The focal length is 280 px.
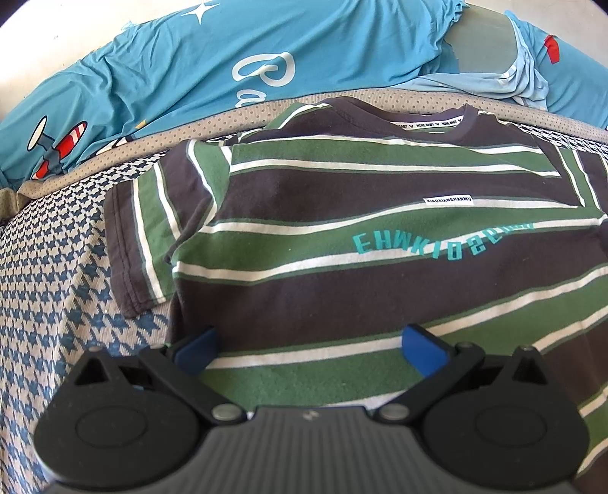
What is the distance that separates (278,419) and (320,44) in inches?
14.13

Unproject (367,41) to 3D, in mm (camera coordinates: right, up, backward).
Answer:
(69, 265, -261)

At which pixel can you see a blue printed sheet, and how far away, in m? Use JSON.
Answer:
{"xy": [228, 72], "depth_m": 0.278}

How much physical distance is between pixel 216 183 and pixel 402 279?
0.144 m

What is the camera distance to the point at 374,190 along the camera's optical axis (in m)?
0.199

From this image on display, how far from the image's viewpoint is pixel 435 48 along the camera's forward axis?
0.250 metres

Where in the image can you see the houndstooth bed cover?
(49, 266)

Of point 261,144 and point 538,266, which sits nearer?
point 538,266

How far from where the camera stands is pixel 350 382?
0.129 meters

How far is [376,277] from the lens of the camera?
161 mm

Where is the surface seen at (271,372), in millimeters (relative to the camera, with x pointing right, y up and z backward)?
(-20, -56, -135)

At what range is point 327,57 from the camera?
10.79 inches

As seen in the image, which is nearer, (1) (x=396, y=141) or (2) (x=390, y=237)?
(2) (x=390, y=237)

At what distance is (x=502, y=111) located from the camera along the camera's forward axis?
0.280 m

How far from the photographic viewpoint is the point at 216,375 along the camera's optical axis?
5.32 inches

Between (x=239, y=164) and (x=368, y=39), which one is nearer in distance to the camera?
(x=239, y=164)

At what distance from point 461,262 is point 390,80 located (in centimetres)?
26.0

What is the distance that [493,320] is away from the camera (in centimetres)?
13.5

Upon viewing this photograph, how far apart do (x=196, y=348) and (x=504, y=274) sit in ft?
0.582
